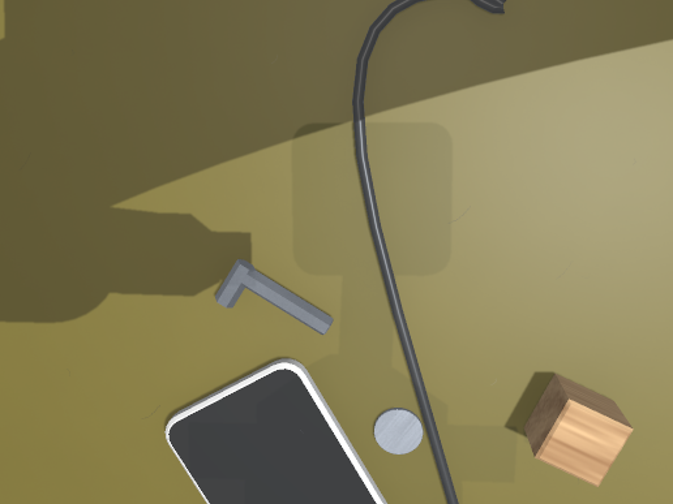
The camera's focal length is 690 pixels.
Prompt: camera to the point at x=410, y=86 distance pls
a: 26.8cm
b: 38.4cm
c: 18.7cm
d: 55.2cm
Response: a

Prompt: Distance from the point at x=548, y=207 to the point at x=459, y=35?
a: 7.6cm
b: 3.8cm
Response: a

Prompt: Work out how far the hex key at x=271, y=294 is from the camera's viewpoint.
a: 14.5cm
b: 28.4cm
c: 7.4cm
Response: b

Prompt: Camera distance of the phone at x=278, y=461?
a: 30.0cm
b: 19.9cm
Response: a

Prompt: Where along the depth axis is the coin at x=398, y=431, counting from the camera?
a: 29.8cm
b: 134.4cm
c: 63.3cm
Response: a

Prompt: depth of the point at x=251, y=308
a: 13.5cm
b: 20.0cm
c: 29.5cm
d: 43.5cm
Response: c

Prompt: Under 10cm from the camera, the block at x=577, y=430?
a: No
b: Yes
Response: a

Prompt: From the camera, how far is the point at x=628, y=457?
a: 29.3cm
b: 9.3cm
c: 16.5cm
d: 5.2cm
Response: a

